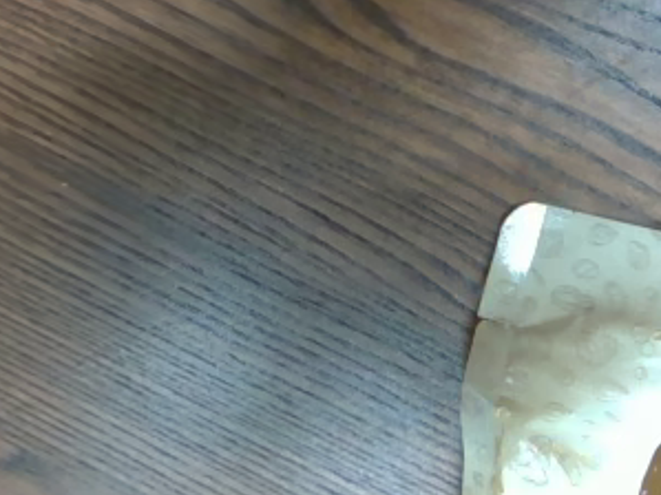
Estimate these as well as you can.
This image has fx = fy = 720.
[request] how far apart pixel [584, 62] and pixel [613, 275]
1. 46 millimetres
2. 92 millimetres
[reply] 1.
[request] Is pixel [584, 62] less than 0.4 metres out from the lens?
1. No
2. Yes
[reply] 2.
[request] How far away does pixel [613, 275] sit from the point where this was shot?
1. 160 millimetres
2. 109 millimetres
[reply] 1.
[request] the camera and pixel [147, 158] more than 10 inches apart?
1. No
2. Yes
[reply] 1.
